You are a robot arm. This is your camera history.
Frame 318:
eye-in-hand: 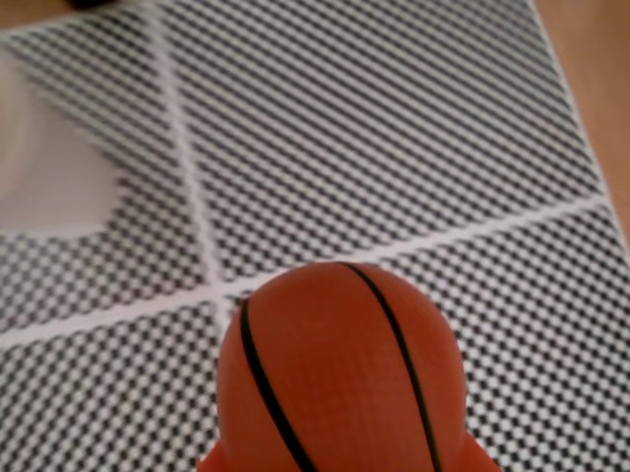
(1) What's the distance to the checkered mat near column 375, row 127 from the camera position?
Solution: ~24.0 cm
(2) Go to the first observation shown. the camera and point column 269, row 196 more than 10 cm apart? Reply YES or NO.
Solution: YES
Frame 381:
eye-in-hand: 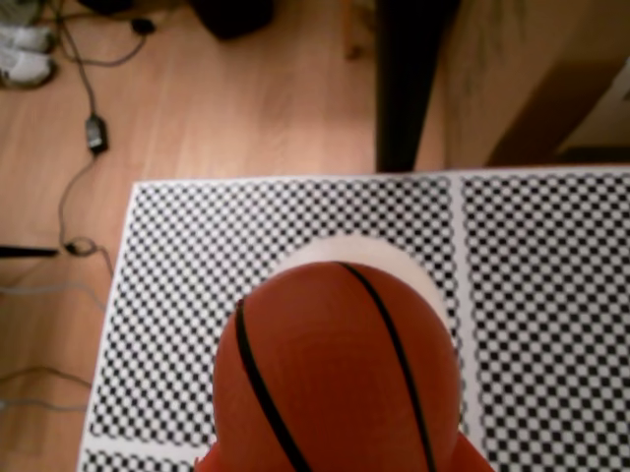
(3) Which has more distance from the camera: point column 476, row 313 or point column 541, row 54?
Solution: point column 541, row 54
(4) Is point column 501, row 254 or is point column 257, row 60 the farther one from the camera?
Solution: point column 257, row 60
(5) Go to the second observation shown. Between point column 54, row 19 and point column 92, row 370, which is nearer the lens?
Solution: point column 92, row 370
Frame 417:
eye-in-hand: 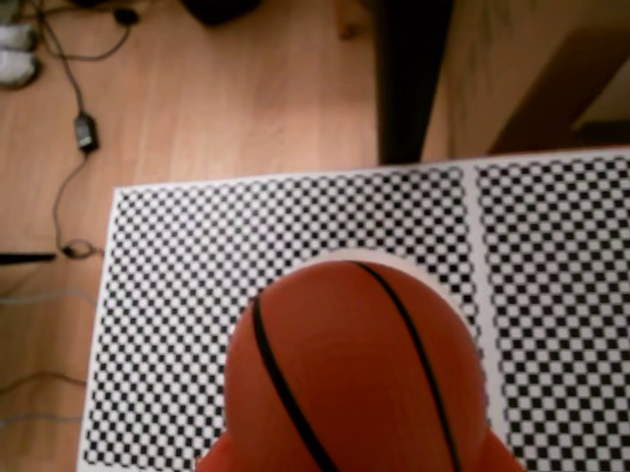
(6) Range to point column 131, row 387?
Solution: ~24.2 cm
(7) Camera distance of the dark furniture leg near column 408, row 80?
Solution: ~18.3 cm
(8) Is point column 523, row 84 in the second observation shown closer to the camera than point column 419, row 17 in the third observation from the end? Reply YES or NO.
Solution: NO
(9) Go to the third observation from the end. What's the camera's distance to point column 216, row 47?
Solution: ~23.6 cm
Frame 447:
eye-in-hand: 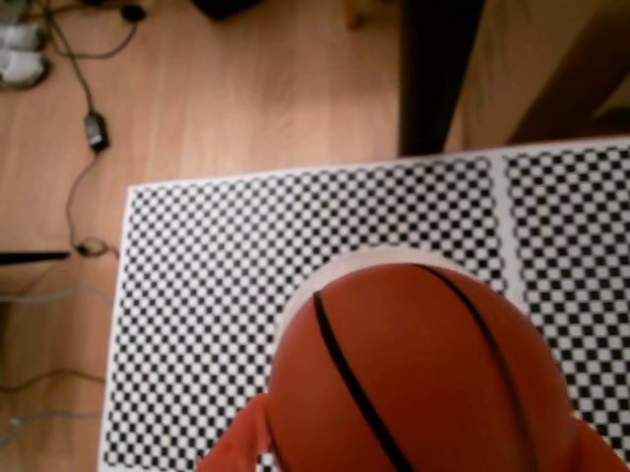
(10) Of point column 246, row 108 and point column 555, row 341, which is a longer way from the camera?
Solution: point column 246, row 108
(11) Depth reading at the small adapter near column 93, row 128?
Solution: ~101.1 cm
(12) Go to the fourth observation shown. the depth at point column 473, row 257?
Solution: ~21.5 cm
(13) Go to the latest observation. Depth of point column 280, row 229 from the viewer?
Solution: ~24.3 cm
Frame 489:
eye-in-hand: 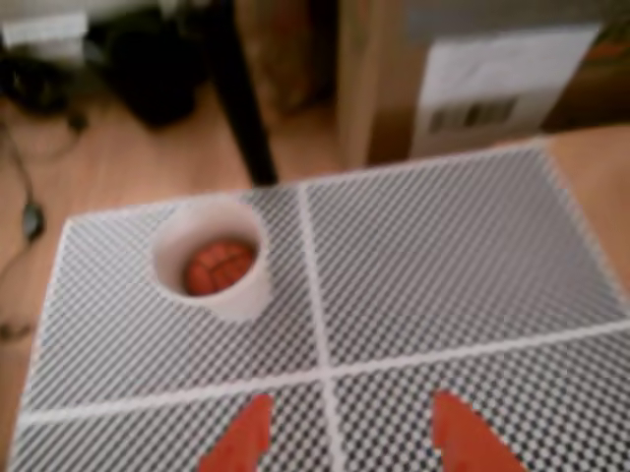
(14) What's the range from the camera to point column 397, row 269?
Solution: ~34.2 cm
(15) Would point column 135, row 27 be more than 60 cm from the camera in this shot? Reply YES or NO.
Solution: YES
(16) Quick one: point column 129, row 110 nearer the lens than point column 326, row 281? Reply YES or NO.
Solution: NO
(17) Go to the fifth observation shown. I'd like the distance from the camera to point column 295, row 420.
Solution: ~28.3 cm
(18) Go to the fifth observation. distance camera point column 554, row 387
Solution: ~28.5 cm
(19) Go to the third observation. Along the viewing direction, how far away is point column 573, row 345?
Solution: ~20.5 cm
